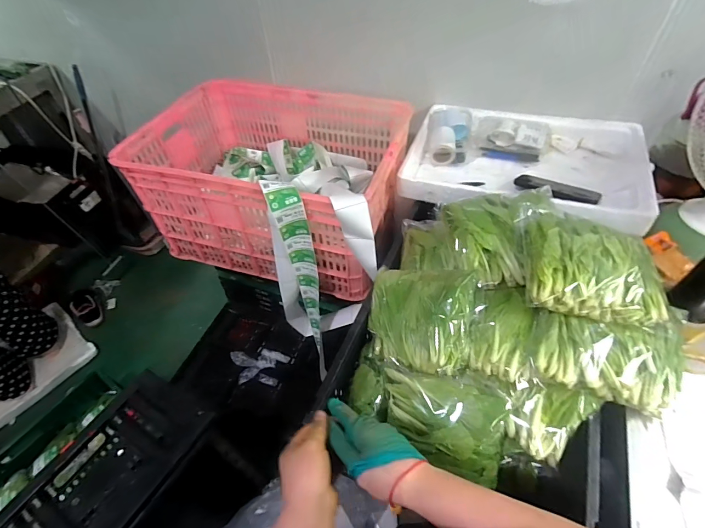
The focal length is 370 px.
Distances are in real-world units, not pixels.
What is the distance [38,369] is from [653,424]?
1932mm

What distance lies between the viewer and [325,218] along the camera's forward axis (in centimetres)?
73.6

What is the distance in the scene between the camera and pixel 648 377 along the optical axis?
50.7 cm

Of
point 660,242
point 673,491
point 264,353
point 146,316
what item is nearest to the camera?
point 673,491

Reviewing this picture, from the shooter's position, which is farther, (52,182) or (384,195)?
(52,182)

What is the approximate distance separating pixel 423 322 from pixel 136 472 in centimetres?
65.9

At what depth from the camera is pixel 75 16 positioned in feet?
4.24

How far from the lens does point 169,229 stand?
0.95 meters

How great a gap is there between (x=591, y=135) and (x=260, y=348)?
47.87 inches

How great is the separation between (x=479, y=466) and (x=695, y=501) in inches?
10.04

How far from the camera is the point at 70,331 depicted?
160.0 centimetres

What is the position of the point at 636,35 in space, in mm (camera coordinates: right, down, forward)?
(617, -496, 806)

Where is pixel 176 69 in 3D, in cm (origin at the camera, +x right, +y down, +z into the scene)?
(-70.3, -77.8, 148.2)

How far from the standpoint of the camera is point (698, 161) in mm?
570

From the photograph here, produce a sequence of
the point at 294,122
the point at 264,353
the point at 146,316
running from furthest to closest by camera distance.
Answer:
the point at 146,316, the point at 264,353, the point at 294,122

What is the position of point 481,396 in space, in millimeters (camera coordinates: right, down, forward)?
(190, 196, 546)

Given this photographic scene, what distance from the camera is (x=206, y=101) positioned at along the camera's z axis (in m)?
1.03

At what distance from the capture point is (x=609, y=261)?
0.55 m

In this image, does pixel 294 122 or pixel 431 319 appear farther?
pixel 294 122

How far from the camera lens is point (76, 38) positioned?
1.34 m

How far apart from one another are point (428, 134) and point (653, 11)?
0.50 m

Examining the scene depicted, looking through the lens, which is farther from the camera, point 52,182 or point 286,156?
point 52,182

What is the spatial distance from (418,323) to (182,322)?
1.38 m
